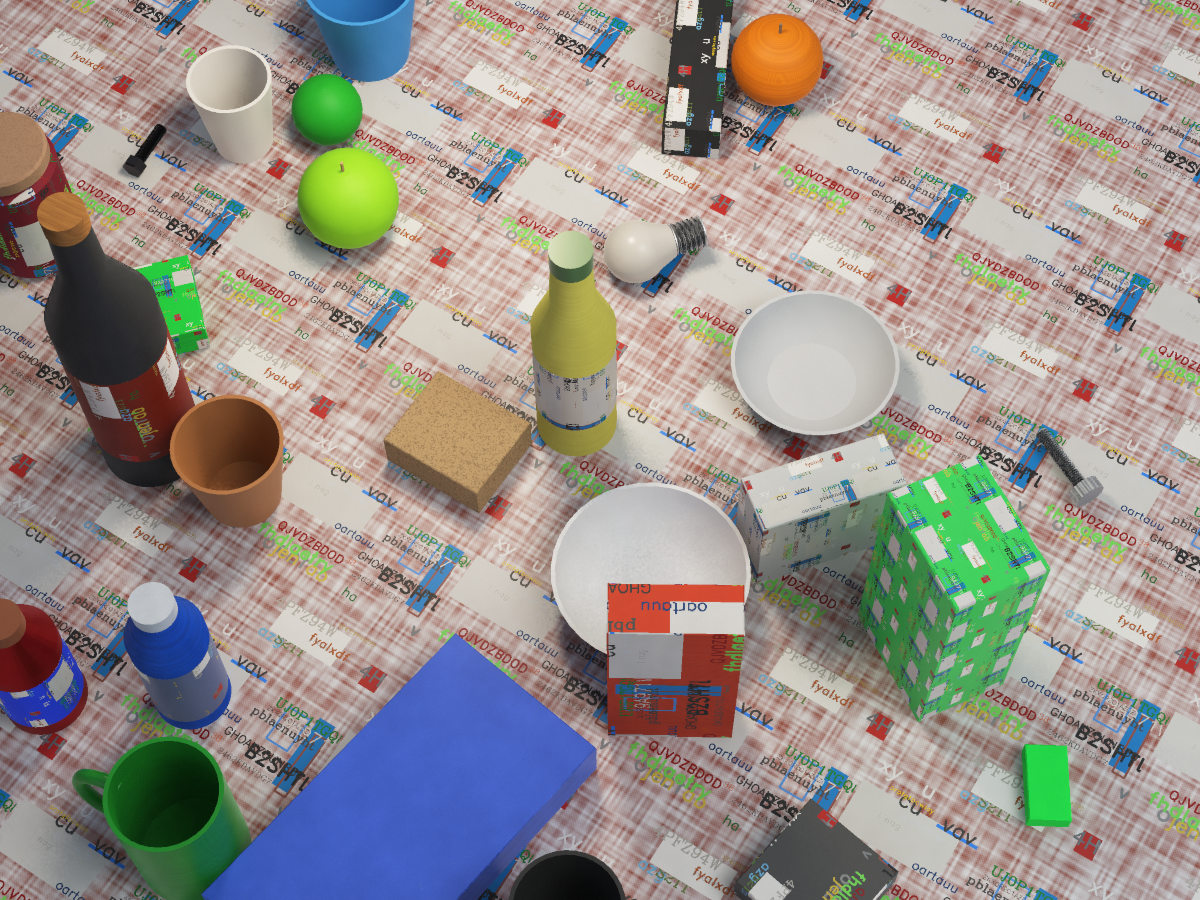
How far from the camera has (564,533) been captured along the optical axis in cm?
151.5

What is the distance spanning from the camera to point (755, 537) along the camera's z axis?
1.490 meters

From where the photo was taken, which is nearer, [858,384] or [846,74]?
[858,384]

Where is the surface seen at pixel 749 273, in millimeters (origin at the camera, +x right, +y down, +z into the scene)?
(117, -138, 1663)

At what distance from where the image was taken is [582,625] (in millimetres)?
1497

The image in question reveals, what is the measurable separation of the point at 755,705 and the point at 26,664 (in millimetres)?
496

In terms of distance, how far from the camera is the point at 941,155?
171.6 cm

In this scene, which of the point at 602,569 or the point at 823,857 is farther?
the point at 602,569

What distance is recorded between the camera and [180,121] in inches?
68.43

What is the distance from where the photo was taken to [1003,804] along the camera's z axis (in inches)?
57.31

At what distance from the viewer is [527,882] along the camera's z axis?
135.2 centimetres

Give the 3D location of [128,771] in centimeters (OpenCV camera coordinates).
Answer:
(-30.4, 20.7, 137.1)

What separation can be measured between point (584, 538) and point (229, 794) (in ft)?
1.053

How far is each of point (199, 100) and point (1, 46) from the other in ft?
0.711

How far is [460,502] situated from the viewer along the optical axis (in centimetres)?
156.8

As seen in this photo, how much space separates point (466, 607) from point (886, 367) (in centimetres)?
36.2

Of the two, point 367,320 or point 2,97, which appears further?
point 2,97

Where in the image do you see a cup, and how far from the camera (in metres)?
[234, 101], 1.719 metres

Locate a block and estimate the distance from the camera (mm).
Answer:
(1046, 785), 1446 mm
